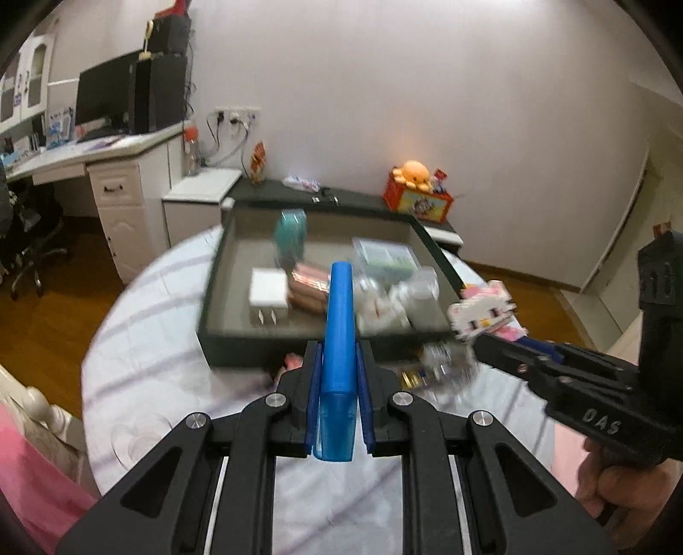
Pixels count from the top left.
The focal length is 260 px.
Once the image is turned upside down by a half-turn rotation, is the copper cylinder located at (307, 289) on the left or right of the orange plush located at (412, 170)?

right

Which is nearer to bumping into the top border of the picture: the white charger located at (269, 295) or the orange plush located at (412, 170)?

the orange plush

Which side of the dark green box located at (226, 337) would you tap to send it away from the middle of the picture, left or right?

right

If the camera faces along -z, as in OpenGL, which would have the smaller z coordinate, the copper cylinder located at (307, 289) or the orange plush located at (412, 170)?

the orange plush

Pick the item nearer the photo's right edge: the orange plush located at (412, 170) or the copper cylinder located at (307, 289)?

the orange plush

